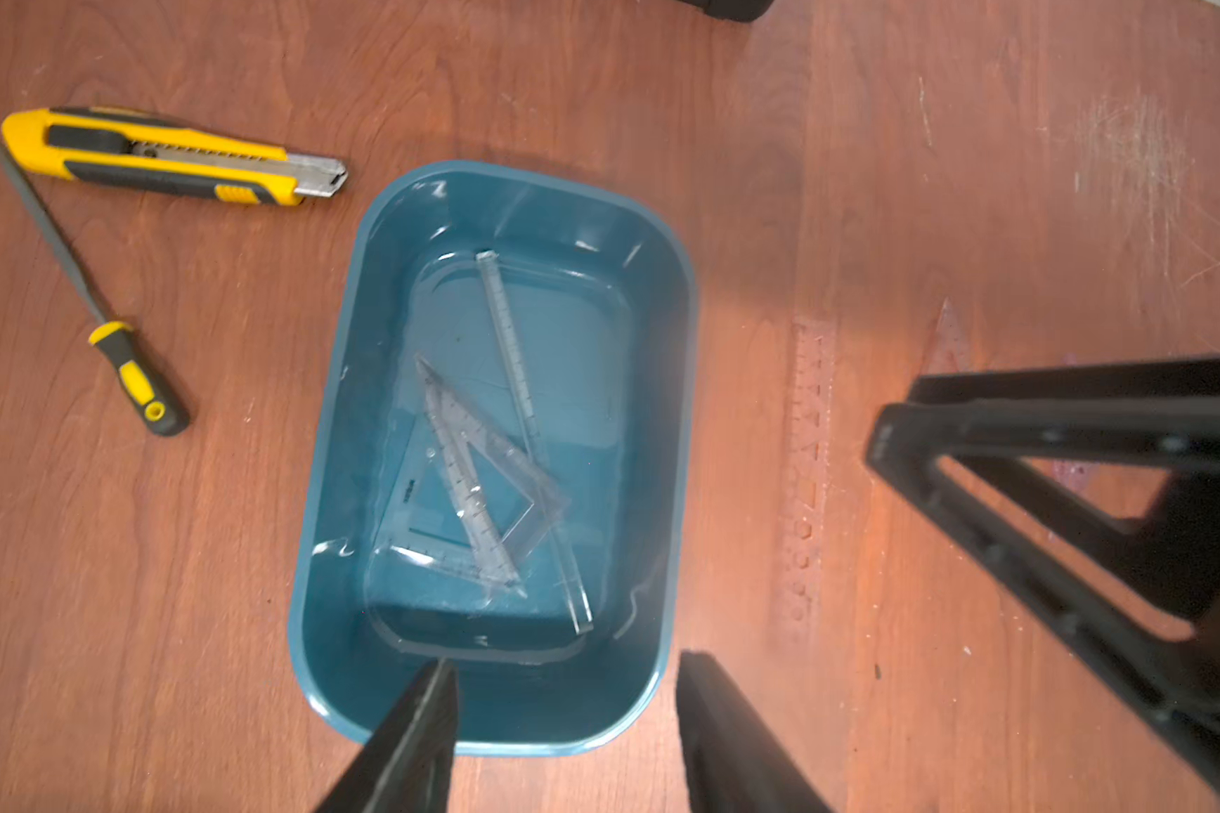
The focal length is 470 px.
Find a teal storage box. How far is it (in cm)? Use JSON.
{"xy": [599, 278], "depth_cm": 29.7}
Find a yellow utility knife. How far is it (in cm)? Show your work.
Pixel: (116, 147)
Endpoints: (168, 192), (178, 123)
Apparent size = √((178 - 168)² + (192 - 123)²) = 70 px
Actual size ≈ 3.6 cm
Depth = focal length · actual size / apparent size = 470 · 3.6 / 70 = 24.2 cm
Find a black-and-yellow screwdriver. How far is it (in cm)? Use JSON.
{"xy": [163, 413], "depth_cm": 23.9}
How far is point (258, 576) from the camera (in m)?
0.25
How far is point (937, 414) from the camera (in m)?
0.10
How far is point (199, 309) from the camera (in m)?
0.26
